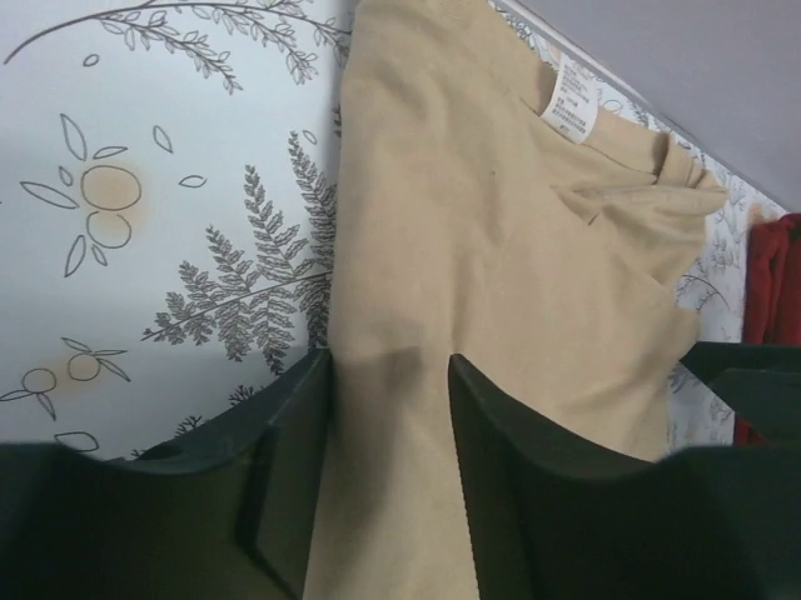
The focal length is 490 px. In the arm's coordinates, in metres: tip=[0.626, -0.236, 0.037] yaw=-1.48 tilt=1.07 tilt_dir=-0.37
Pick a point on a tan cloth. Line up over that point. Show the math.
Tan cloth: at (507, 244)
Going straight down, the gripper lands at: (384, 363)
Gap right in the image: about 0.058 m
Gap up in the image: about 0.042 m
Image right, in the arm's axes = (cos(yaw), sin(yaw)) = (cos(-1.48), sin(-1.48)) = (0.091, -0.996)
Image up, in the arm's axes = (-sin(yaw), cos(yaw)) = (0.996, 0.091)
Move = gap right * image right + gap up * image up = 0.058 * (0.091, -0.996) + 0.042 * (0.996, 0.091) = (0.047, -0.054) m
New position = tip + move = (0.626, -0.236) + (0.047, -0.054) = (0.673, -0.290) m
Distance to move = sqrt(0.047^2 + (-0.054)^2) = 0.072 m
Lined up to begin with (within 0.02 m)? 0.072 >= 0.02, so no
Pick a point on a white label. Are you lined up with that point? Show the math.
White label: at (571, 113)
Going straight down, the gripper lands at: (384, 363)
Gap right in the image: about 0.100 m
Gap up in the image: about 0.103 m
Image right, in the arm's axes = (cos(yaw), sin(yaw)) = (cos(-1.48), sin(-1.48)) = (0.091, -0.996)
Image up, in the arm's axes = (-sin(yaw), cos(yaw)) = (0.996, 0.091)
Move = gap right * image right + gap up * image up = 0.100 * (0.091, -0.996) + 0.103 * (0.996, 0.091) = (0.112, -0.090) m
New position = tip + move = (0.626, -0.236) + (0.112, -0.090) = (0.738, -0.326) m
Distance to move = sqrt(0.112^2 + (-0.090)^2) = 0.144 m
Lined up (within 0.02 m)? 0.144 >= 0.02, so no
